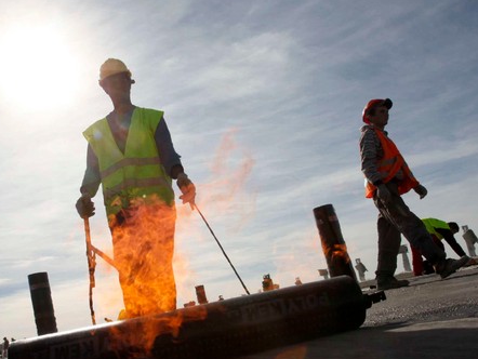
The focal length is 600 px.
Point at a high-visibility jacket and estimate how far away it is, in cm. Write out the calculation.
Pixel: (131, 162)
Edge pixels: (132, 111), (137, 201)
Apparent span = √((137 − 132)² + (201 − 111)²) = 90 px
Actual span ≈ 67.3 cm
Depth = focal length × actual span / apparent span = 600 × 67.3 / 90 = 448.7 cm
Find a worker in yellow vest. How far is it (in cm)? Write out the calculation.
Pixel: (135, 193)
Edge pixels: (114, 58), (153, 311)
Apparent span = √((153 − 114)² + (311 − 58)²) = 256 px
Actual span ≈ 190.8 cm
Depth = focal length × actual span / apparent span = 600 × 190.8 / 256 = 447.2 cm
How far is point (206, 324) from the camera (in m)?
2.874
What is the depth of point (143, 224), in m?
4.429
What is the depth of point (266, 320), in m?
2.939
